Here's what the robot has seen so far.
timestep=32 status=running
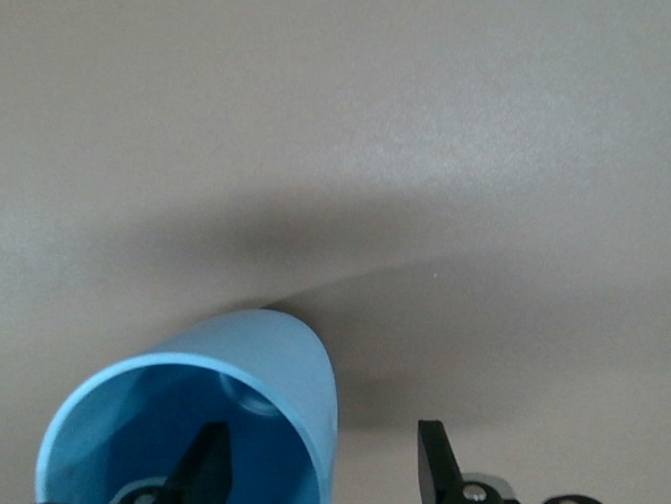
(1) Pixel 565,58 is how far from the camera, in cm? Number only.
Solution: 21
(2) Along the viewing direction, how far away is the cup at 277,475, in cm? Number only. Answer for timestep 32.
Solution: 20
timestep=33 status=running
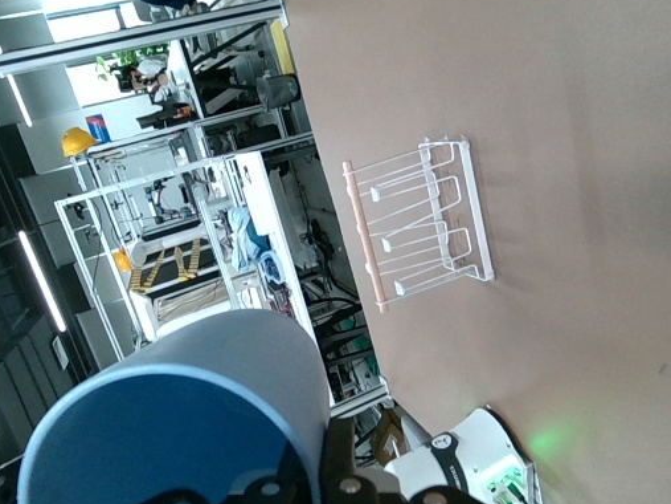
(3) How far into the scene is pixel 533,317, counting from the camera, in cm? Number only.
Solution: 77
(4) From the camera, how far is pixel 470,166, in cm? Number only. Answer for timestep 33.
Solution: 80
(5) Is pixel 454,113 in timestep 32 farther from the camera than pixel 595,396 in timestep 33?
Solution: no
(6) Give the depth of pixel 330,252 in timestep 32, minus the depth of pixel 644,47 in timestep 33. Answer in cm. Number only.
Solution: -24
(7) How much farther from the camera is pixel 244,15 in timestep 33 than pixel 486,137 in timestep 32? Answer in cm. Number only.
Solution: 126
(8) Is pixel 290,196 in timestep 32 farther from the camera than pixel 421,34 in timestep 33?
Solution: no
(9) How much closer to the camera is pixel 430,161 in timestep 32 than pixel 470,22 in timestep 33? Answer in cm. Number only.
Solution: 47
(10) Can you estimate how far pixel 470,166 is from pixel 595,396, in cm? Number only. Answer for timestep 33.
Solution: 38
